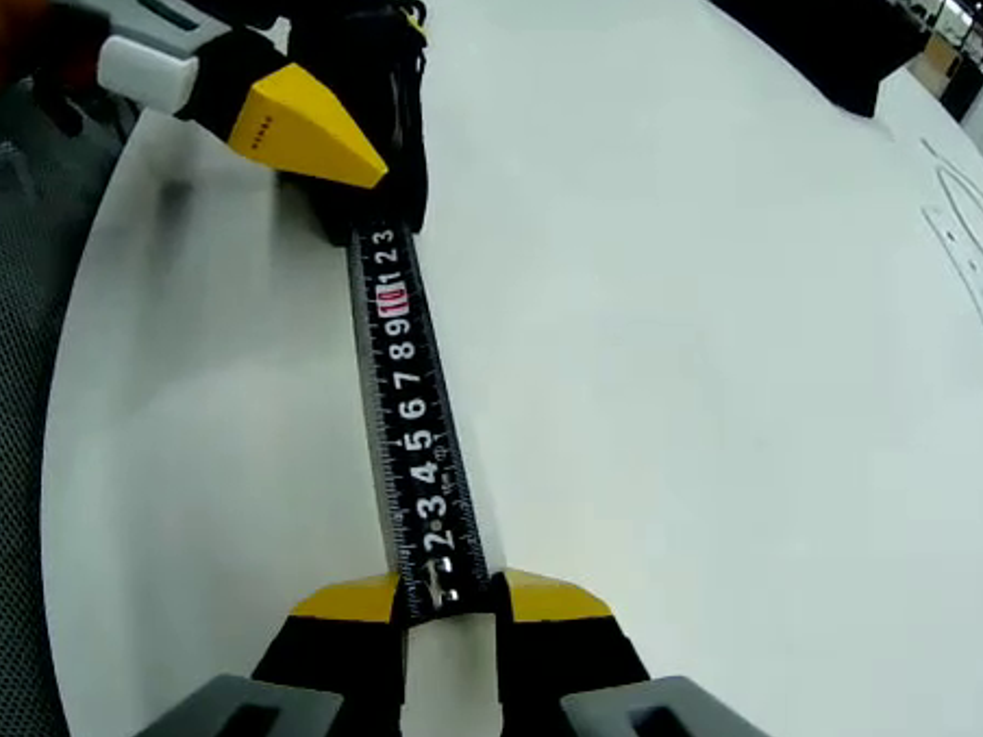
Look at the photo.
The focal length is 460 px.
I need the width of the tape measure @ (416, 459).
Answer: Just about 1 in.
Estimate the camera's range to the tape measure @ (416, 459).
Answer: Approximately 5 in.
